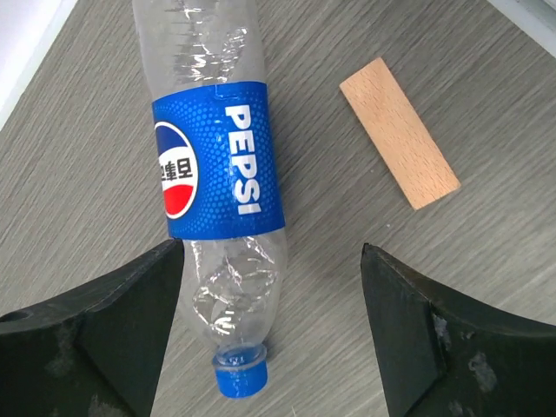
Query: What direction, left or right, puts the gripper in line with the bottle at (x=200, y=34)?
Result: The side of the gripper that the bottle is on is the left.
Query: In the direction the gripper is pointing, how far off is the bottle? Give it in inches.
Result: The approach-axis offset between the TCP and the bottle is 3.8 inches.
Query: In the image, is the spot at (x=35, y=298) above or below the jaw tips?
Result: The spot at (x=35, y=298) appears below the jaw tips in the image.
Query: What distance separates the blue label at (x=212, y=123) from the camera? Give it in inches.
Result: Measured from the camera, the blue label is 7.2 inches away.
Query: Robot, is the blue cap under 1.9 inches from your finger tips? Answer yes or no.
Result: no
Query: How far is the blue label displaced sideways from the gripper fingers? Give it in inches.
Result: Compared with the fingertips, the blue label sits off to the side by 1.1 inches to the left.
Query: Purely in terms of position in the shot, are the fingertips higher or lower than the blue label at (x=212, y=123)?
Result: The fingertips are lower in the shot.
